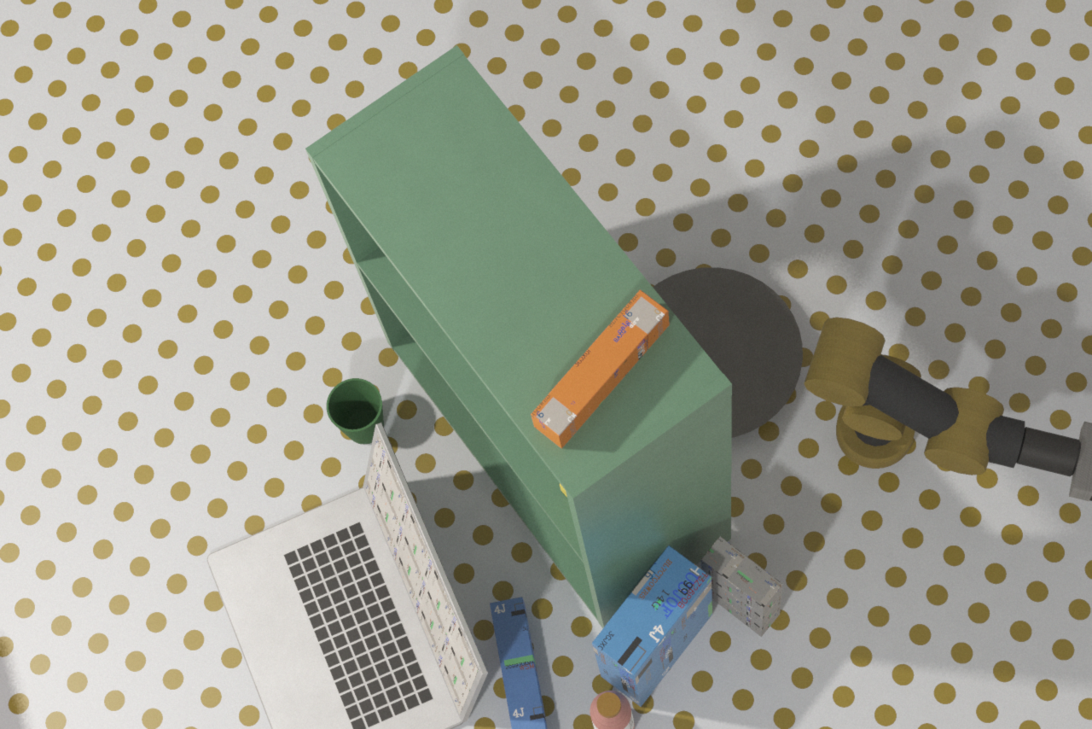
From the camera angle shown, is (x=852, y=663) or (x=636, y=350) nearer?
(x=636, y=350)

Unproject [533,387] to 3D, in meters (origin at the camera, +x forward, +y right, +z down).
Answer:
(2.353, -0.013, 0.024)

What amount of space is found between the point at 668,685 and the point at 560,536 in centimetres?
24.4

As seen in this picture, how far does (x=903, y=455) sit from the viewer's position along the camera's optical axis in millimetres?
2944

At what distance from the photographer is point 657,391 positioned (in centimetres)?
234.1

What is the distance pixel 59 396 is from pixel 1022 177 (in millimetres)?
1380

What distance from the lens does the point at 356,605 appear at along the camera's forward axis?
293.4 cm

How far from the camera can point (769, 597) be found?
107.71 inches

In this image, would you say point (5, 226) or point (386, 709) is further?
point (5, 226)

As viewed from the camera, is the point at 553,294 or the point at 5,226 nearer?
the point at 553,294

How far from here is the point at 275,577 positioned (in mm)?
2957

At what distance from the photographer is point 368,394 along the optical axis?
2.987m

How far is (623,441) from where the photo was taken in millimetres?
2325

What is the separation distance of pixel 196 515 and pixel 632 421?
0.895 meters

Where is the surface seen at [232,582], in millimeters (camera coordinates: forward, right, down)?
(2959, -421, 293)

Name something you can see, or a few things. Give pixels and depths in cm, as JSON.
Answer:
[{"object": "bottle", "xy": [611, 711], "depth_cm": 272.5}, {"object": "cup", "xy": [356, 409], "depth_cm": 303.0}]

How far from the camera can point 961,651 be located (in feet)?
9.398

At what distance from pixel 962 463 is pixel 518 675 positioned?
0.632 m
